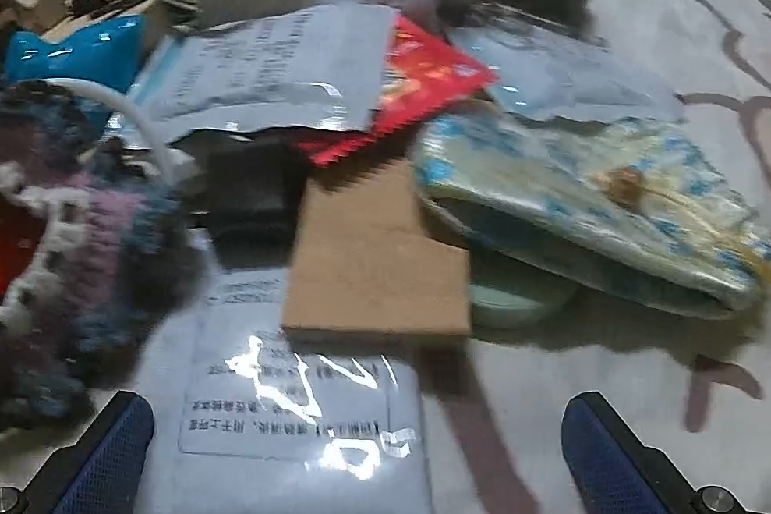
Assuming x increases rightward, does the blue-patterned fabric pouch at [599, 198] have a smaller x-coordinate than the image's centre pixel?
no
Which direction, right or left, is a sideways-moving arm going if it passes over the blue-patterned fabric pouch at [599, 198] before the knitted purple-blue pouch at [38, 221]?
left
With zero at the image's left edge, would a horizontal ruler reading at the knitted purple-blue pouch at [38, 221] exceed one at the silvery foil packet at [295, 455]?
no
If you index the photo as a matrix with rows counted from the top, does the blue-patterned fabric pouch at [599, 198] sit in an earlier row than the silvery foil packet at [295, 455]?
yes
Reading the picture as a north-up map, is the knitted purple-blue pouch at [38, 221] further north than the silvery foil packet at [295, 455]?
yes
